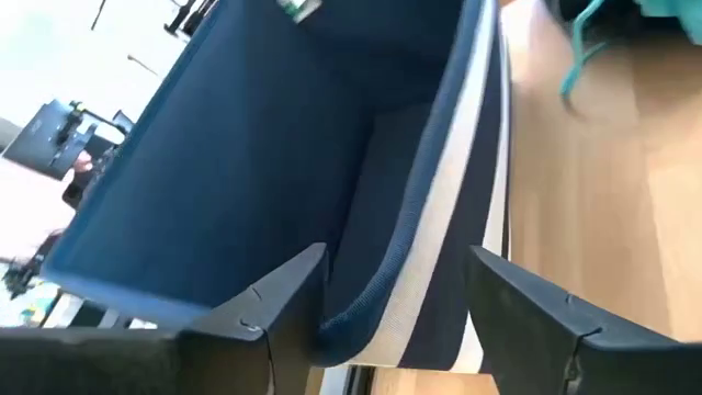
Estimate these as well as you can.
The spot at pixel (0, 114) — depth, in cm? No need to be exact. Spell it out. two hundred thirty-two centimetres
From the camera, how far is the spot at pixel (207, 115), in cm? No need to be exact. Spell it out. twenty-five centimetres
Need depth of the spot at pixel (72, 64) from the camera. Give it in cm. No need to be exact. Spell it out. two hundred sixty-two centimetres
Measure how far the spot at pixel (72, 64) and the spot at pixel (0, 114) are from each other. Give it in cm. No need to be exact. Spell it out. fifty-nine centimetres
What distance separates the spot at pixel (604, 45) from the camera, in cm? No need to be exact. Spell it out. thirty-four centimetres
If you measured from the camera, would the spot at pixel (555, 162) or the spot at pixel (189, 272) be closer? the spot at pixel (189, 272)
